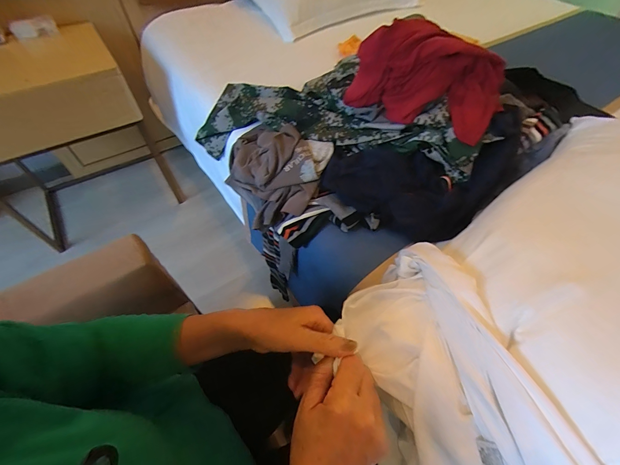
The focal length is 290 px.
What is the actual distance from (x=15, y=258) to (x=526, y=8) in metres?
2.587

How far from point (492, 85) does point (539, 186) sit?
224mm

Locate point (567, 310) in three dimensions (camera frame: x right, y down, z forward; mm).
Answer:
(241, 73, 267)

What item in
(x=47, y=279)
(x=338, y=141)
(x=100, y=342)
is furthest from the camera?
(x=338, y=141)

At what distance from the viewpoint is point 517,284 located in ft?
0.941

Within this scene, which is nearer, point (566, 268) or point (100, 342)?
point (566, 268)

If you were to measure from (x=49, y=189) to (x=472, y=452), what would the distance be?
5.705 feet

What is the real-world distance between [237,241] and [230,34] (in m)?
0.796

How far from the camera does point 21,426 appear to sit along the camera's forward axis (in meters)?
0.188

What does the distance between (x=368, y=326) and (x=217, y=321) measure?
0.174 meters

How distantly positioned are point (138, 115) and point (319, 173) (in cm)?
76.6

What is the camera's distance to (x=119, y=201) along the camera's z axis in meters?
1.333

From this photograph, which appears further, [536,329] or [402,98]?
[402,98]

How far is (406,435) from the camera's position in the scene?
0.340 m

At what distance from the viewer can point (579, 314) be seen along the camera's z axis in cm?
26.5

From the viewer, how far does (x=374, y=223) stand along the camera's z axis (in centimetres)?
55.4

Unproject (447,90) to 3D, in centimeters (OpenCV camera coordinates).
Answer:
(25.1, -25.9, 52.3)

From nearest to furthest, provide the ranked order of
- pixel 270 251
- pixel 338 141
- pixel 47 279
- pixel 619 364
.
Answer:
pixel 619 364 < pixel 47 279 < pixel 338 141 < pixel 270 251

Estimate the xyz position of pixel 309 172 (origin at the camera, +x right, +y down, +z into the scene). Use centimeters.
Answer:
(-0.1, -12.3, 58.6)

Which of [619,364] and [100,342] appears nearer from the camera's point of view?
[619,364]

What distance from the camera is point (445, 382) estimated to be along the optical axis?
0.266m

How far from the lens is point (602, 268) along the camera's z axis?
0.925 ft

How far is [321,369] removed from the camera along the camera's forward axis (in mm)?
293
